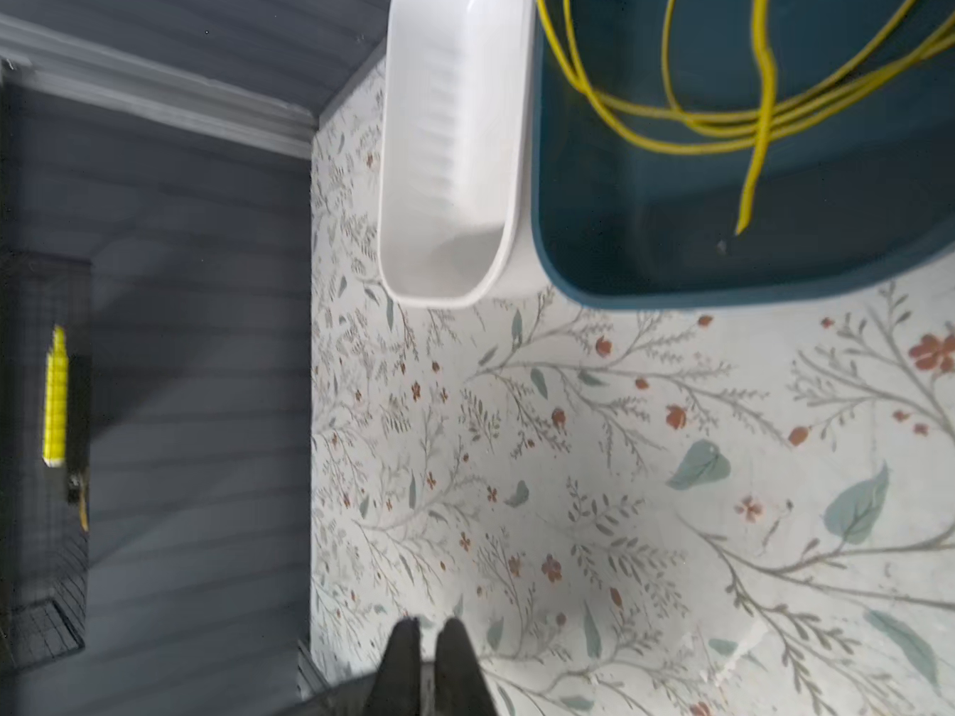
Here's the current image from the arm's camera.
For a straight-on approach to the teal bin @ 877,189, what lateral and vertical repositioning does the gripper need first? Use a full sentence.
In its own frame, the gripper should go toward the teal bin @ 877,189 by 16.9 centimetres to the right and 6.5 centimetres up.
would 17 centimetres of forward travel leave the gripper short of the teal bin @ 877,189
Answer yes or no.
No.
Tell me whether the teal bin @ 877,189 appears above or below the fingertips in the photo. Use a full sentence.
The teal bin @ 877,189 appears above the fingertips in the photo.
